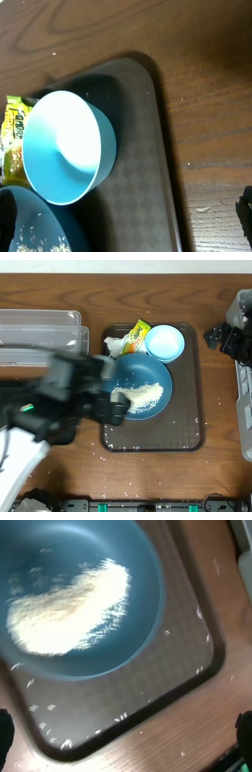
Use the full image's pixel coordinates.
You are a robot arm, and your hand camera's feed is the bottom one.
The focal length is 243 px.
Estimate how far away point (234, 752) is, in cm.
36.5
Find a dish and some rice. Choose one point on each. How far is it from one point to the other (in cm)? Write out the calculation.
Dish: at (130, 571), depth ≈ 30.8 cm
Rice: at (67, 608), depth ≈ 28.9 cm
Offset in the image plane ≈ 9.1 cm
Depth offset = 30.8 - 28.9 = 1.9 cm
Straight-line distance = √(offset in the image plane² + depth offset²) = √(9.1² + 1.9²) = 9.3 cm
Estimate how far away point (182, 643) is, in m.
0.348
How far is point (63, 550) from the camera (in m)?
0.293
